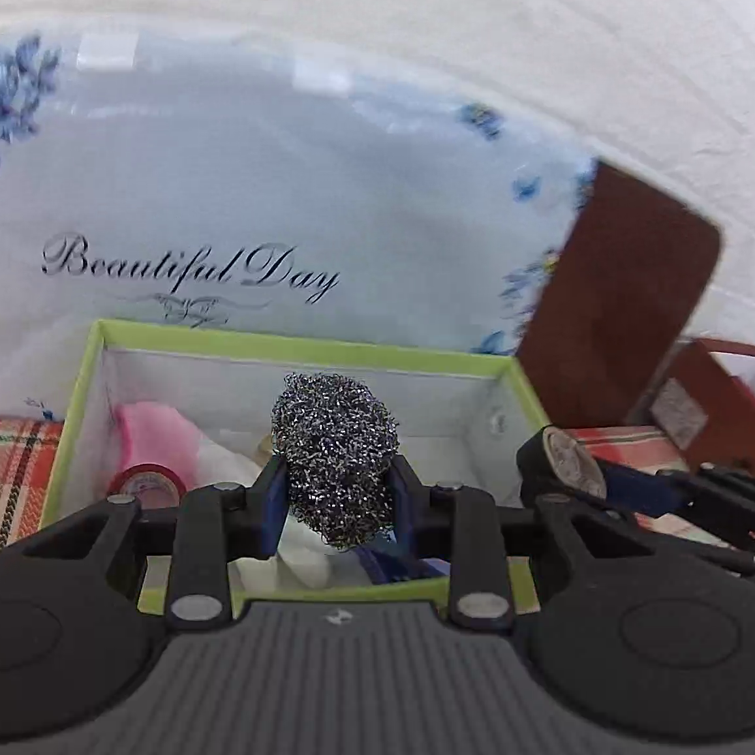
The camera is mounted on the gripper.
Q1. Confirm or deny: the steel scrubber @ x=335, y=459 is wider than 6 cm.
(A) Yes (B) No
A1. (B) No

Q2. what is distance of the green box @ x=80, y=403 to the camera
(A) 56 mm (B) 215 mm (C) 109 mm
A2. (B) 215 mm

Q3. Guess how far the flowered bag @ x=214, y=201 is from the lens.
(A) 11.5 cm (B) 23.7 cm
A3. (B) 23.7 cm

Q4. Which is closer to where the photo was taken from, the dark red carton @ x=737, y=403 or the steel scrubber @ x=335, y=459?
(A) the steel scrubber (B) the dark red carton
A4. (A) the steel scrubber

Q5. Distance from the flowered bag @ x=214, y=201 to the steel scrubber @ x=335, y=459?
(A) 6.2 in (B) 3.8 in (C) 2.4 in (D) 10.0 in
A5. (A) 6.2 in

